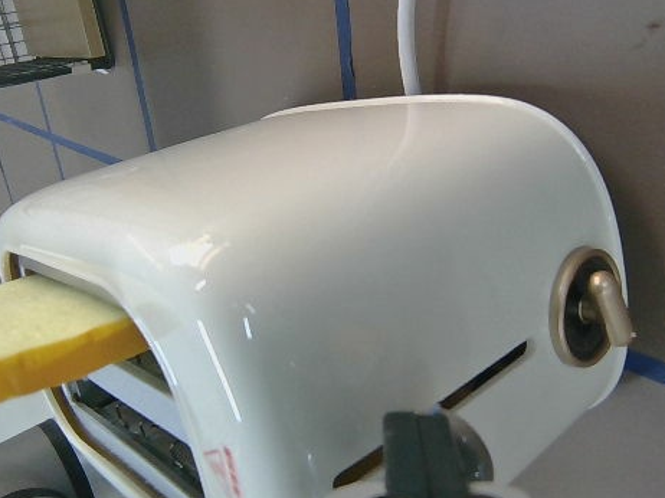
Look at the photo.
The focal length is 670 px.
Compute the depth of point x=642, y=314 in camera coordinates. The picture puts point x=642, y=314 at a depth of 25.0 cm.
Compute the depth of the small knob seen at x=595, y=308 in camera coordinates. The picture puts the small knob seen at x=595, y=308 at a depth of 21.0 cm.
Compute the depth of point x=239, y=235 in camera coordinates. The picture puts point x=239, y=235 at a depth of 17.1 cm.
